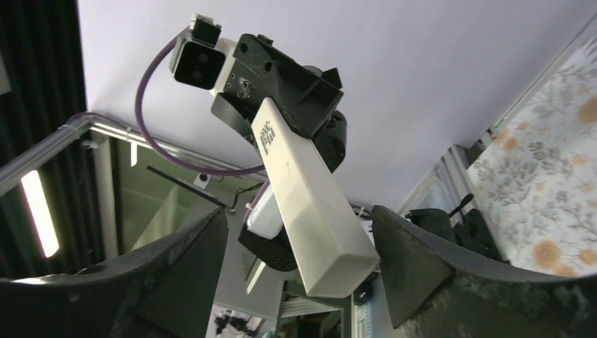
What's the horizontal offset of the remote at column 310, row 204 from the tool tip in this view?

Right: 0.5 cm.

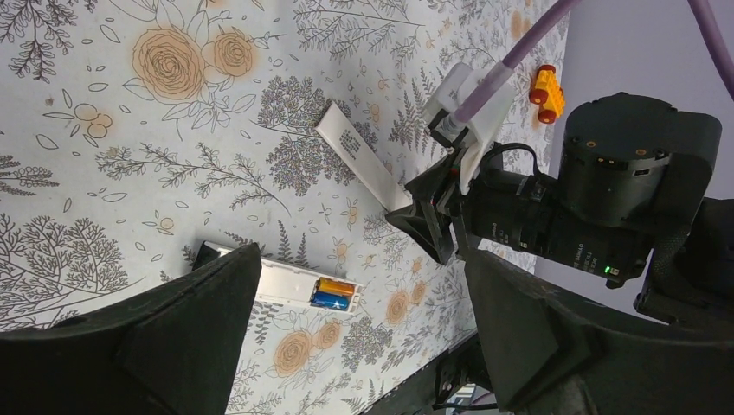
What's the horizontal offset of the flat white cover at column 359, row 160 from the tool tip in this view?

Left: 0.6 cm.

